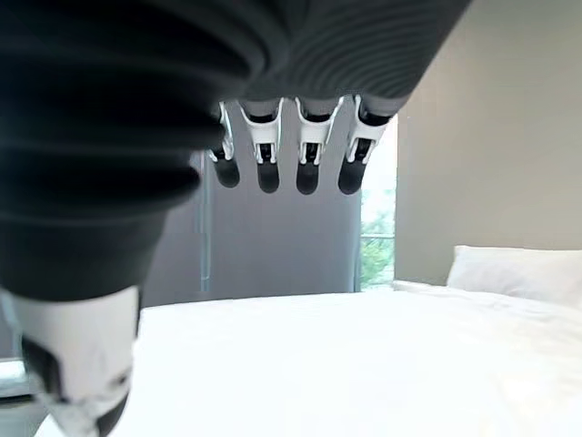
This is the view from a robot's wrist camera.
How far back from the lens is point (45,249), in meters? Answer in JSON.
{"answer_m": 0.064}

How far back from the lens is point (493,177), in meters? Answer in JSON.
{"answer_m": 1.207}

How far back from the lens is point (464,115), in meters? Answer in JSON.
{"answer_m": 1.287}

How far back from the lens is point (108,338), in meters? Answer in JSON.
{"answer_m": 0.102}

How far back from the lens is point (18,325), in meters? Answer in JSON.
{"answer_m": 0.091}

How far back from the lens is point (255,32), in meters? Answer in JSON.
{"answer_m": 0.057}

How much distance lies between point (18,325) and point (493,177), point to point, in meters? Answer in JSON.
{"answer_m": 1.513}

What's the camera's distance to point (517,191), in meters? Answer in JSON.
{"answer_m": 1.138}

